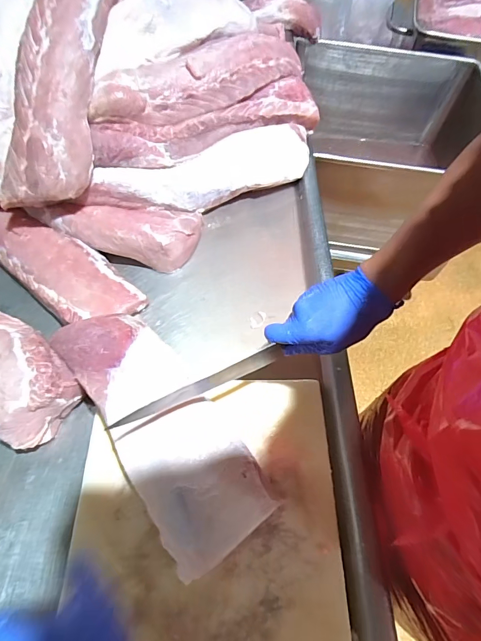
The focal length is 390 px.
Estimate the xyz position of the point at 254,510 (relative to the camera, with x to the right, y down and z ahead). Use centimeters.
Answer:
(1.5, 19.9, 42.0)

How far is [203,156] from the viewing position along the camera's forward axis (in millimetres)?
718

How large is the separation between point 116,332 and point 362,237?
998mm

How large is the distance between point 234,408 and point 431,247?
1.035 ft

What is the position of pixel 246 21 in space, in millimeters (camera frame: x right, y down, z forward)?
(13, -634, 792)

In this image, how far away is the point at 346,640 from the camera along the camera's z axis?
412 millimetres

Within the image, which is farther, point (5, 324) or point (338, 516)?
point (5, 324)

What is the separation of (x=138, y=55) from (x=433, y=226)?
66.1cm

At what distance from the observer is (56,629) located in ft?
0.857

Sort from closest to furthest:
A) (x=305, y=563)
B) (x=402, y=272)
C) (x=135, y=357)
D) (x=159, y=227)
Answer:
(x=402, y=272) → (x=305, y=563) → (x=135, y=357) → (x=159, y=227)

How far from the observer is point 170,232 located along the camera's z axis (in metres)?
0.655

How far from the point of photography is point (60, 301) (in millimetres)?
601

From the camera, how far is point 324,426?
0.519 meters

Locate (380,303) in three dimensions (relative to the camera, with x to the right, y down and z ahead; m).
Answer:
(0.148, -0.018, 0.408)

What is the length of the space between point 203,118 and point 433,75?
3.844 feet

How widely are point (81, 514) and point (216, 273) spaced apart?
15.96 inches

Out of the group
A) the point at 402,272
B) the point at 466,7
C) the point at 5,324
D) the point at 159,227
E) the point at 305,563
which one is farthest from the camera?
the point at 466,7

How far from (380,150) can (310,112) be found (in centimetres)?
100.4

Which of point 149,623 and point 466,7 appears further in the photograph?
point 466,7

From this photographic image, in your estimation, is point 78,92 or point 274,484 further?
point 78,92

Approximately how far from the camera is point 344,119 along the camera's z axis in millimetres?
1563

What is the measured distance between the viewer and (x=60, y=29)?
60.3 centimetres

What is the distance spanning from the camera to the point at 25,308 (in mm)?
665
